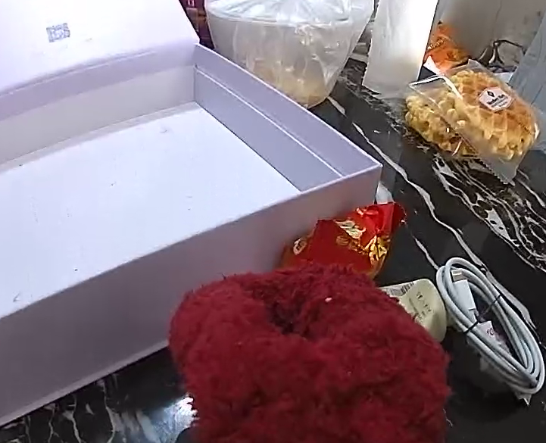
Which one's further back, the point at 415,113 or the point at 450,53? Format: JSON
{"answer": "point at 450,53"}
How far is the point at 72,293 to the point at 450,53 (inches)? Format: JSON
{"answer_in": 84.8}
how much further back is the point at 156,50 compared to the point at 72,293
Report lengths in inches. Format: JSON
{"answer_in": 7.4}
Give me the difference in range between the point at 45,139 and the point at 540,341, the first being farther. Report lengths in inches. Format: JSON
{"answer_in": 4.4}
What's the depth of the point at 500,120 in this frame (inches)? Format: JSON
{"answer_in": 12.7}
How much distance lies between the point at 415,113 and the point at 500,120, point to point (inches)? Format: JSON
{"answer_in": 3.0}
